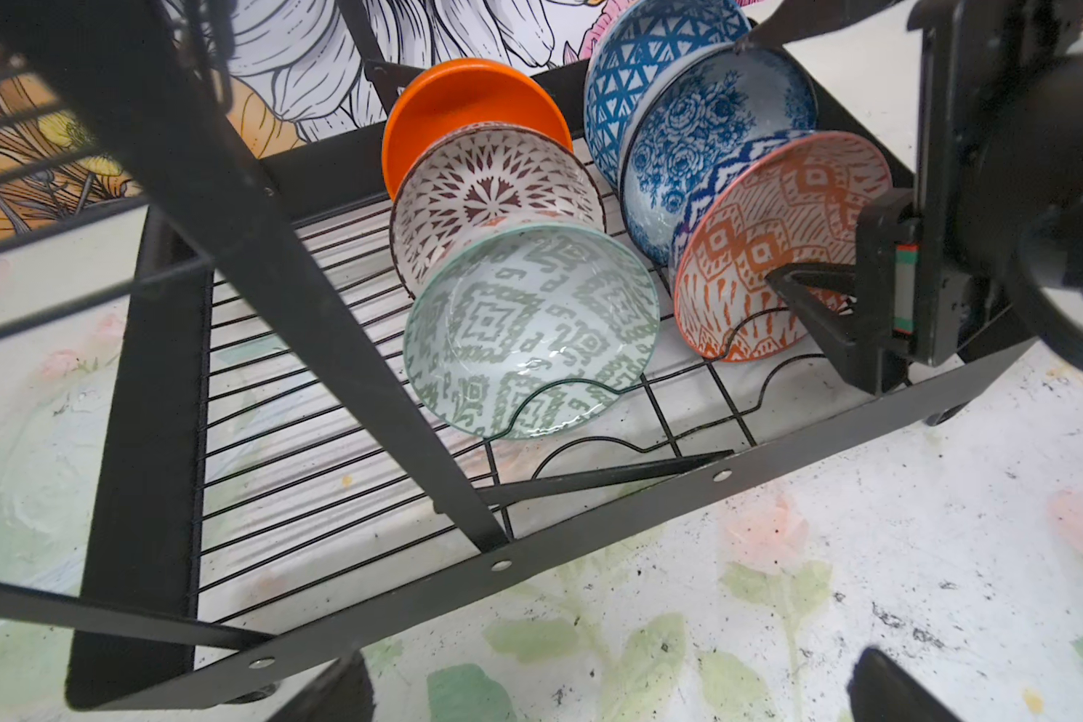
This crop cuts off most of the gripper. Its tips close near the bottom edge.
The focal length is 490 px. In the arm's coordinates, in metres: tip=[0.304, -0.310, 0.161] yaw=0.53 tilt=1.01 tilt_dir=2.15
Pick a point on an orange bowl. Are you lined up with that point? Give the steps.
Orange bowl: pixel (462, 97)
Going straight down, the gripper lands at: (632, 707)
Offset right in the picture ≈ -0.092 m
Offset up in the picture ≈ 0.296 m
Picture right, in the arm's axes = (cos(yaw), sin(yaw)) = (cos(0.53), sin(0.53)) = (0.863, 0.506)
Picture up, in the arm's axes = (-sin(yaw), cos(yaw)) = (-0.506, 0.863)
Move = offset right · picture right + offset up · picture up = -0.092 · (0.863, 0.506) + 0.296 · (-0.506, 0.863) = (-0.229, 0.209) m
Goal = tip + move = (0.304, -0.310) + (-0.229, 0.209) = (0.075, -0.101) m
Length of the move = √((-0.229)² + 0.209²) = 0.310 m
Lined up (within 0.02 m)? 0.310 ≥ 0.02, so no
